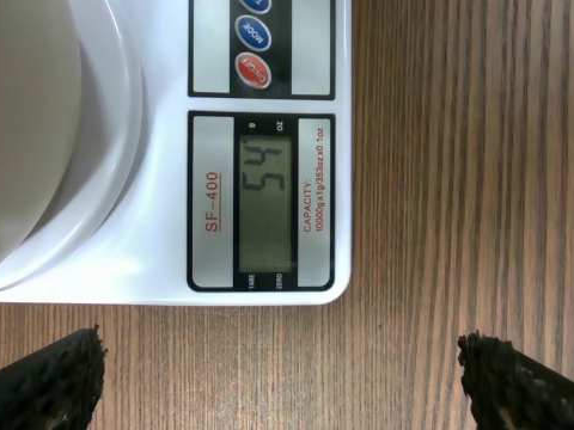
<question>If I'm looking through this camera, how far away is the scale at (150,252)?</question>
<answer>Approximately 146 mm</answer>
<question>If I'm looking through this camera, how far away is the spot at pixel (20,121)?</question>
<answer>Approximately 84 mm</answer>
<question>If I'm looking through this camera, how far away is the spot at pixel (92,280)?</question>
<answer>Approximately 147 mm</answer>
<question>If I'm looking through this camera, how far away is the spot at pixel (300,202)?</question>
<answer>Approximately 148 mm</answer>
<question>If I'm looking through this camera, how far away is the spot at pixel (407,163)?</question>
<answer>Approximately 162 mm</answer>
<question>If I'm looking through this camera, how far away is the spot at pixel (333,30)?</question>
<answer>Approximately 149 mm</answer>
